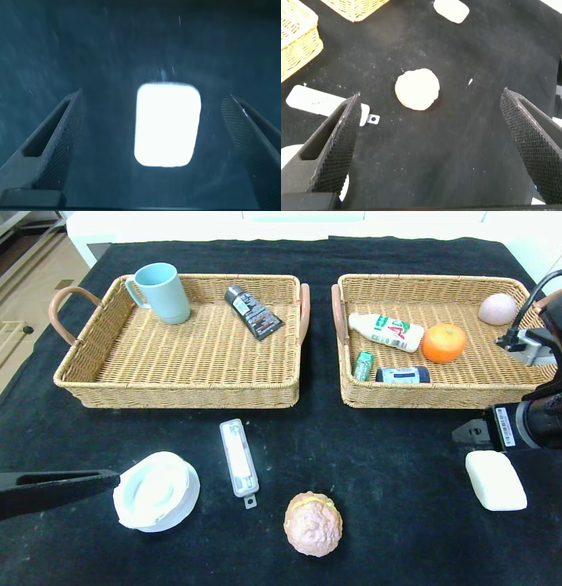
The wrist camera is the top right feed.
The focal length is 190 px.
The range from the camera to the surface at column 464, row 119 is 37.2 cm.
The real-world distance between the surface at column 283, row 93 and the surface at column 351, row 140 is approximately 27.5 cm.
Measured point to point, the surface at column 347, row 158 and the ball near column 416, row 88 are 24.5 cm apart.
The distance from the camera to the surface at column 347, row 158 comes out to 9.6 cm.
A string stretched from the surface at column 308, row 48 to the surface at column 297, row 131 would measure 14.3 cm.
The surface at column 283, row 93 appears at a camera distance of 29.9 cm.
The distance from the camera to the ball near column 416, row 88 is 33.2 cm.
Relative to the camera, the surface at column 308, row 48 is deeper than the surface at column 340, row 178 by 23.0 cm.
